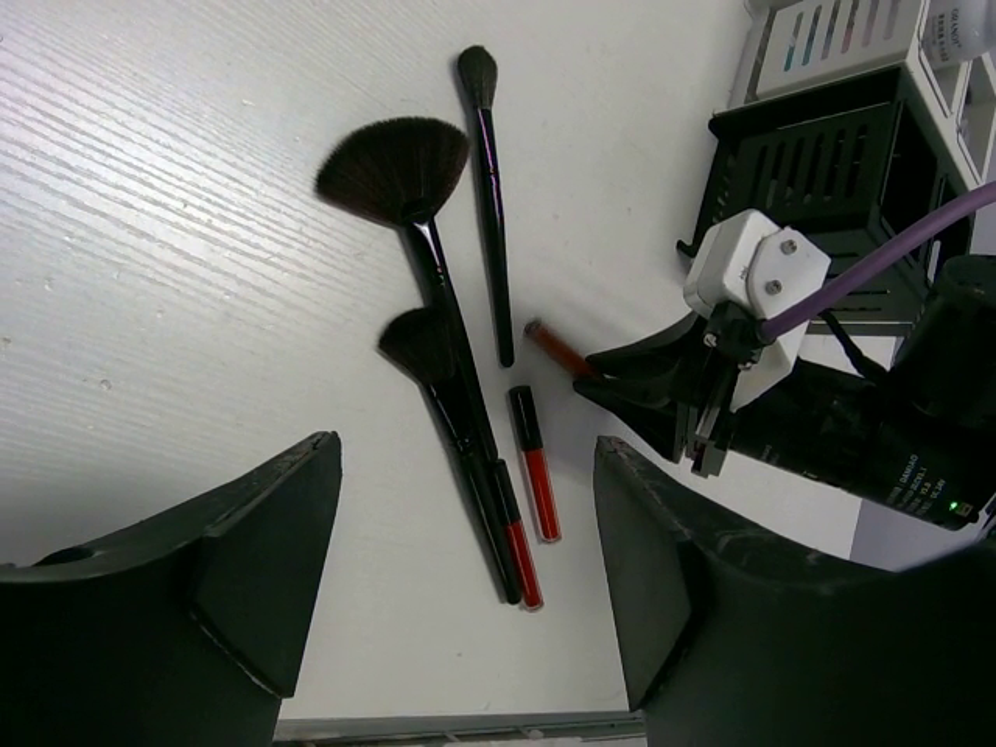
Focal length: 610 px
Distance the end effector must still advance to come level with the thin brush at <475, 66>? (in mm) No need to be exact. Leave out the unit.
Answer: 247
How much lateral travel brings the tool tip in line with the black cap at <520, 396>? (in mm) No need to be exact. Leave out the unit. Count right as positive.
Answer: 24
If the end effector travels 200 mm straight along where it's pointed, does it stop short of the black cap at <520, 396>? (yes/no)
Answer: no
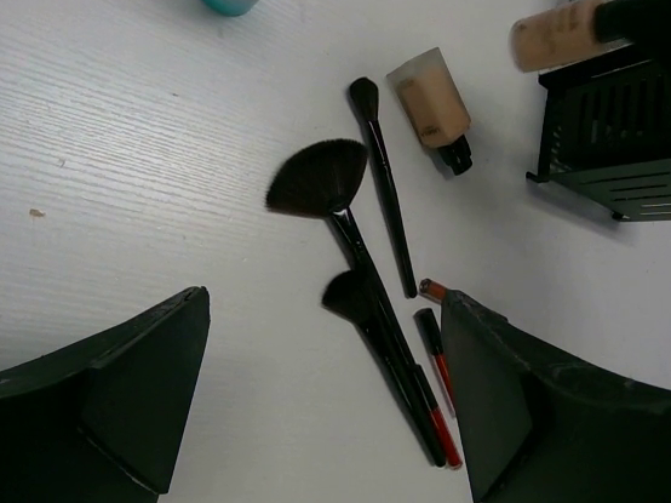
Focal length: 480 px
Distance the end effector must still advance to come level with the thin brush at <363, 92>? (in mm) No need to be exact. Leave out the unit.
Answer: 224
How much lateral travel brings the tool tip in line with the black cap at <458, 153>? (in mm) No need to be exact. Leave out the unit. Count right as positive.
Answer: 100
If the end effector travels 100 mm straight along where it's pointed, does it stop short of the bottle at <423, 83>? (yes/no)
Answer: yes
